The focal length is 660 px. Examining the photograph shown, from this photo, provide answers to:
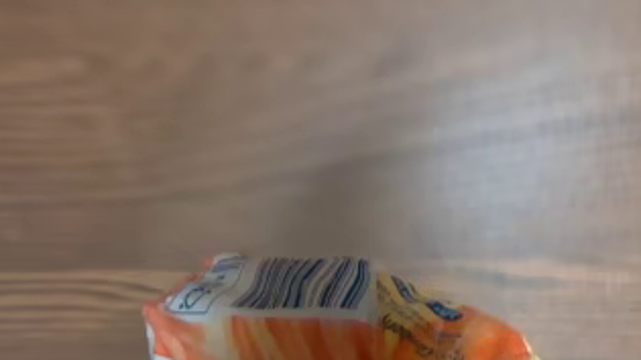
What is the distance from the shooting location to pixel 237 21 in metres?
0.390

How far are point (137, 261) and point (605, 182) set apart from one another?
0.884 ft

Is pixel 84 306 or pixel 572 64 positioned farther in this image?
pixel 84 306

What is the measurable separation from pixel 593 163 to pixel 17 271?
332mm

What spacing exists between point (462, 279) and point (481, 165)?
0.066 meters

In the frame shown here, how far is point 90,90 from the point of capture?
15.77 inches

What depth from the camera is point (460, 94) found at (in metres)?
0.371

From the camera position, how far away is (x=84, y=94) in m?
0.401

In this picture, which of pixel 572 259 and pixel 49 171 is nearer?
pixel 572 259

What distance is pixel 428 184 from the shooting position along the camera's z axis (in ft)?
1.222

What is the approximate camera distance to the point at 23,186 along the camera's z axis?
404mm

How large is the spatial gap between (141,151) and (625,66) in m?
0.281

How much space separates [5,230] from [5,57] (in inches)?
3.84

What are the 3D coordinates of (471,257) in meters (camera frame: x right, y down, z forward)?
(0.086, 0.044, 0.368)

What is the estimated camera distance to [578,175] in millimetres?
361

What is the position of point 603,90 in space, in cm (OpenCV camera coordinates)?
(16.2, -5.2, 36.0)

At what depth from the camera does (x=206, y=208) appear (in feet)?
1.278

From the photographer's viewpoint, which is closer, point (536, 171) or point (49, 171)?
point (536, 171)

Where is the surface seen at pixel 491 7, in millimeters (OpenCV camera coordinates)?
(98, -100, 370)

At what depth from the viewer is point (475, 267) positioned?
368mm

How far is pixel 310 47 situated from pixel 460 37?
0.086m
